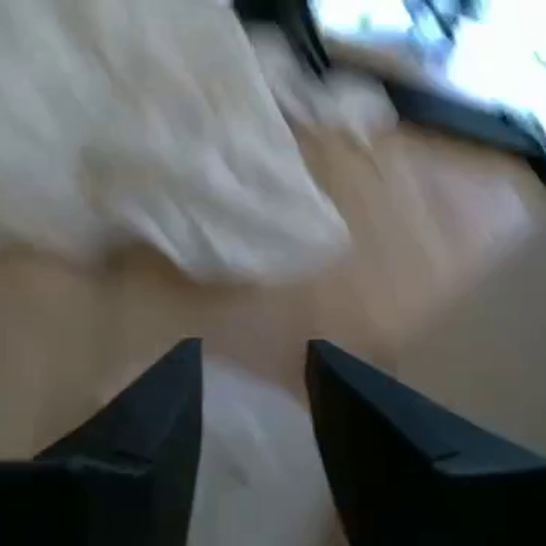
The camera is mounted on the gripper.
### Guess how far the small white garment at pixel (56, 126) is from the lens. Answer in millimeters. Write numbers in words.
Two hundred seventy-nine millimetres.

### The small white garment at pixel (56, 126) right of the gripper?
No.

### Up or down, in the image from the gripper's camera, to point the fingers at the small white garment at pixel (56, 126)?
Up.

